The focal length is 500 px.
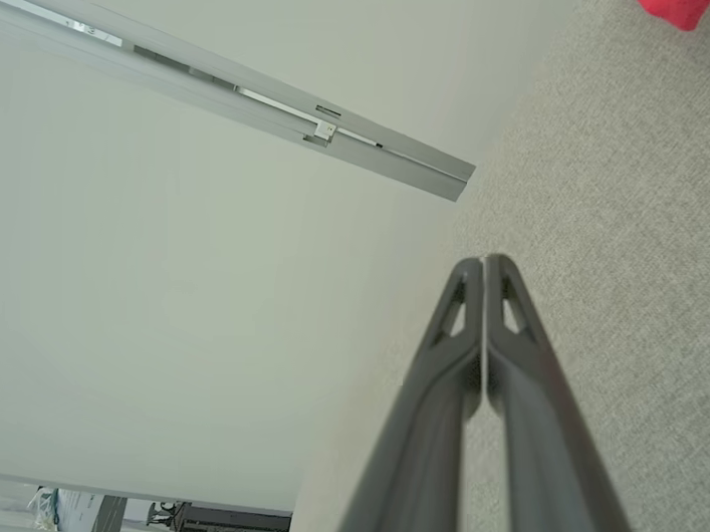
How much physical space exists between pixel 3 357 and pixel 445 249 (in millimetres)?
978

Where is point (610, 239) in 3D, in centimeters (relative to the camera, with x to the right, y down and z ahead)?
(11.5, -1.2, 20.8)

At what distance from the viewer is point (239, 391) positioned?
111.3 cm

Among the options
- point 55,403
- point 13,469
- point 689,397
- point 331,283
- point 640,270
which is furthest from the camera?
point 13,469

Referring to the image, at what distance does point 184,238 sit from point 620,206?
30.75 inches

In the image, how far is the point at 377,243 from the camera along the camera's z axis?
870 mm

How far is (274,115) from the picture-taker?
744mm

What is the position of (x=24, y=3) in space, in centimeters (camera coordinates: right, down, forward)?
(-40.7, -32.8, 67.4)

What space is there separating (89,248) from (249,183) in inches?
11.55

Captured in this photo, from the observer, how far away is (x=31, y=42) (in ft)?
2.32

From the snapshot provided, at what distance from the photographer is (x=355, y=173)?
31.11 inches

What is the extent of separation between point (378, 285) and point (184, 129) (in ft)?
1.31

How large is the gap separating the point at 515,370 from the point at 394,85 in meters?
0.69

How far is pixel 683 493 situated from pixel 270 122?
27.82 inches

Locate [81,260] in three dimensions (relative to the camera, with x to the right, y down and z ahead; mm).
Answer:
(-440, -12, 919)

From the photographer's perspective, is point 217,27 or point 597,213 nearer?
point 597,213

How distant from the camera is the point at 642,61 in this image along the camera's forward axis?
22.0cm

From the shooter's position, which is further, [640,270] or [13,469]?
[13,469]

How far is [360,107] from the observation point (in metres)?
0.73

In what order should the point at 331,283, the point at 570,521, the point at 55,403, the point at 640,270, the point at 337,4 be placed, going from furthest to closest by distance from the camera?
the point at 55,403 → the point at 331,283 → the point at 337,4 → the point at 640,270 → the point at 570,521

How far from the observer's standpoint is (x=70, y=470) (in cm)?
127.8

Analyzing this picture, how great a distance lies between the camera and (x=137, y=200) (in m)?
0.84

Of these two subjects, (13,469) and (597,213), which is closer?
(597,213)
